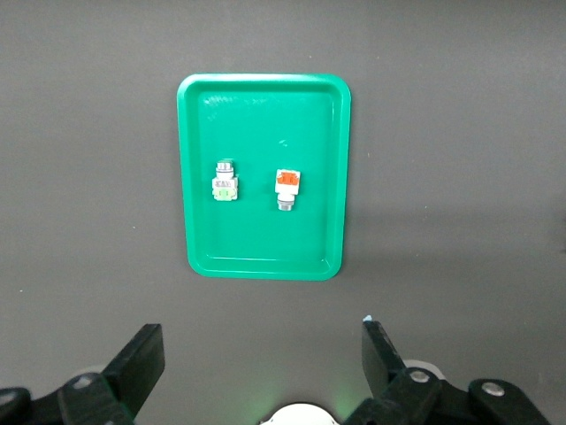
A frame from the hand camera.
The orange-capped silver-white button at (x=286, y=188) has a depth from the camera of 56 centimetres.
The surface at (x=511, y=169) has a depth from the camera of 55 centimetres.
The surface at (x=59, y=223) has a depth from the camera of 62 centimetres.
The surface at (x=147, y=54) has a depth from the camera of 54 centimetres.
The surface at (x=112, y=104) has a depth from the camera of 56 centimetres.
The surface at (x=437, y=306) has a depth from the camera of 63 centimetres.
